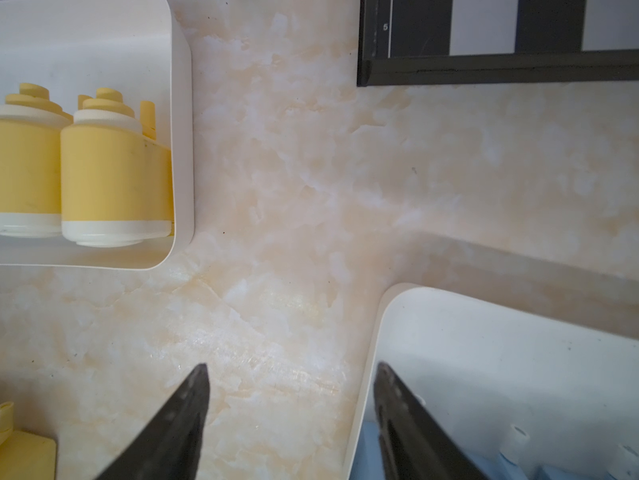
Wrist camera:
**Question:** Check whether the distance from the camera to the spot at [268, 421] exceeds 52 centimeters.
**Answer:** No.

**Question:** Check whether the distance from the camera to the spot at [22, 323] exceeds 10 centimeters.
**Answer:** Yes.

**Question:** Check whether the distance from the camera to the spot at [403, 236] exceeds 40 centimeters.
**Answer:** No.

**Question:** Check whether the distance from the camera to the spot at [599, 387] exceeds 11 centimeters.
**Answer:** Yes.

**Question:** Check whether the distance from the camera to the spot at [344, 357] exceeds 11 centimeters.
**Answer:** Yes.

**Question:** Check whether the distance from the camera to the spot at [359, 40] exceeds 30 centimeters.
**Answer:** No.

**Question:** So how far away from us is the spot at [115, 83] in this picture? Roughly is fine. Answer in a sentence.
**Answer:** The spot at [115, 83] lies at roughly 21 centimeters from the camera.

